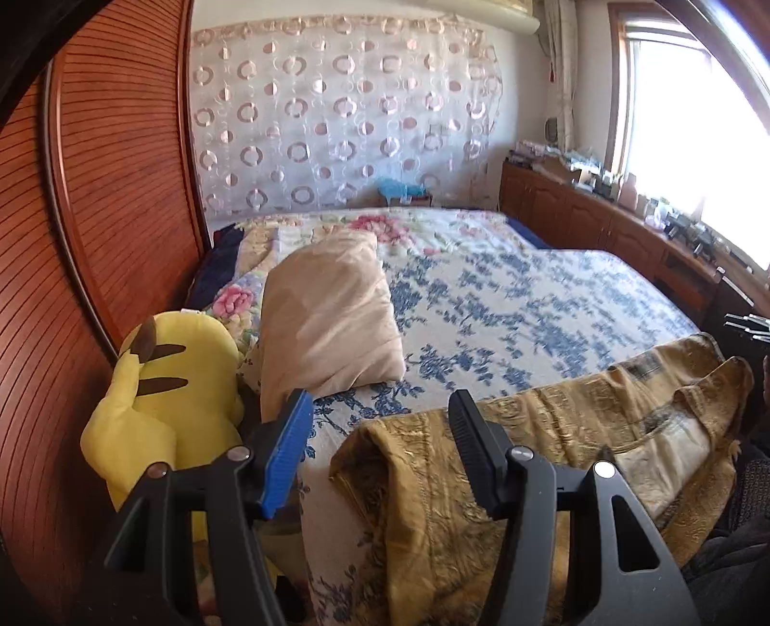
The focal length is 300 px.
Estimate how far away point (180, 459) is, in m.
0.256
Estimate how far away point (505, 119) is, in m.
1.771
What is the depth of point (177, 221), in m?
0.805
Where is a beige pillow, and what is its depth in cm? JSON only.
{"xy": [327, 313], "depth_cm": 28.2}
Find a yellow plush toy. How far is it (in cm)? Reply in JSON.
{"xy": [159, 400], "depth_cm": 31.2}
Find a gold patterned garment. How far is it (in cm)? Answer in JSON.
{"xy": [553, 433], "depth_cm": 19.0}
